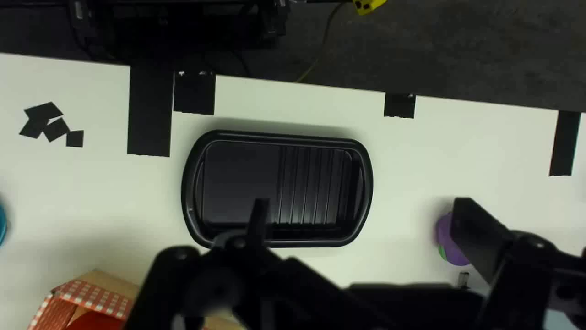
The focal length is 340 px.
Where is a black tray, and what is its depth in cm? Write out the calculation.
Position in the image: (308, 172)
Endpoints: (181, 189), (372, 189)
Apparent size = 372 − 181 = 191 px
Real size ≈ 25.5 cm
Distance = focal length × real size ÷ apparent size = 340 × 25.5 ÷ 191 = 45.4 cm
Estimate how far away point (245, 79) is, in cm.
43.5
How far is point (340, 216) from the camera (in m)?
0.496
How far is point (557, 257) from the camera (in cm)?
11.0
